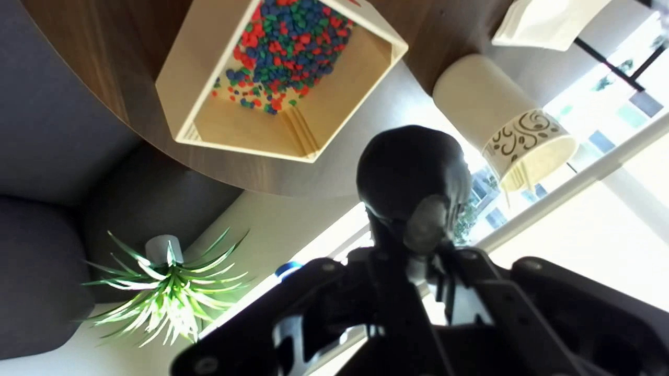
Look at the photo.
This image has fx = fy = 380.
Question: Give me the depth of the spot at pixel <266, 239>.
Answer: 1198 mm

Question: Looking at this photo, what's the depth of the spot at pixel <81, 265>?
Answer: 1117 mm

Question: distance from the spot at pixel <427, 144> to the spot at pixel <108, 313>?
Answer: 1235 mm

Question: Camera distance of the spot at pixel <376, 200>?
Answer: 145 mm

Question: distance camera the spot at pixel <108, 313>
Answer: 1099 mm

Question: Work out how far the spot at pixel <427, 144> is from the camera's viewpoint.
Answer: 142 mm

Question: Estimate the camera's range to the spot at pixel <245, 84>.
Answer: 322 mm

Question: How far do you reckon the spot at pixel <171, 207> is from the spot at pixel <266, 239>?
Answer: 298 mm

